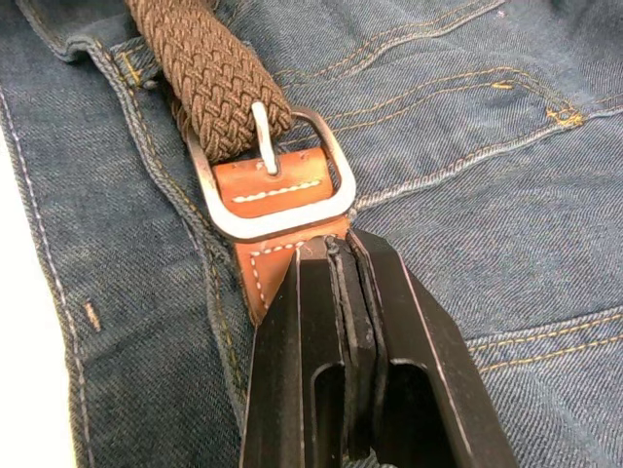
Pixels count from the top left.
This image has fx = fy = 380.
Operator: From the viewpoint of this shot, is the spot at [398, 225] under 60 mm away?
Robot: No.
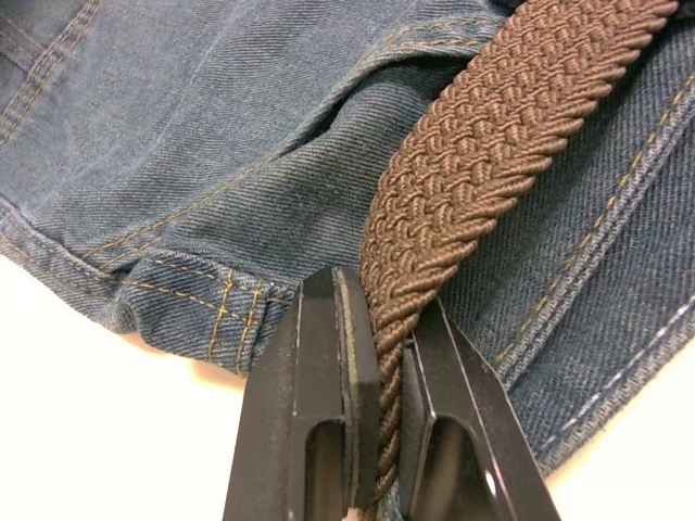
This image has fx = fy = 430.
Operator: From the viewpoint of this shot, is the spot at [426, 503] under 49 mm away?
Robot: No.
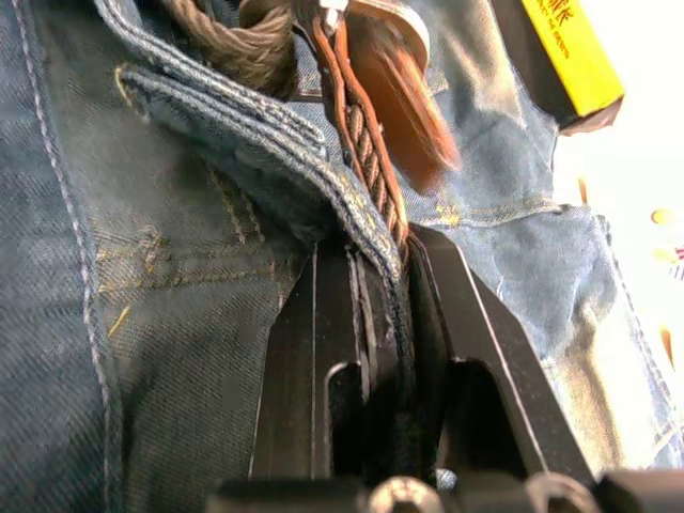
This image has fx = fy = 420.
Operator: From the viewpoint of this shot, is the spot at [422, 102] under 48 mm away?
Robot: No.
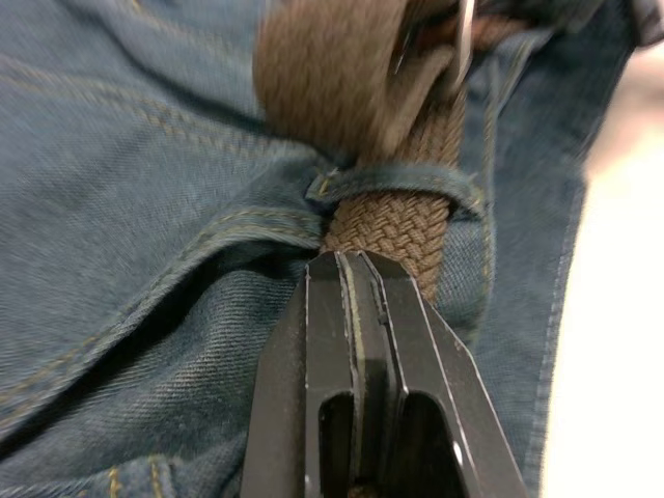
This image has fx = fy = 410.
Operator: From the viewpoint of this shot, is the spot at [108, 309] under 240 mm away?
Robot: Yes.
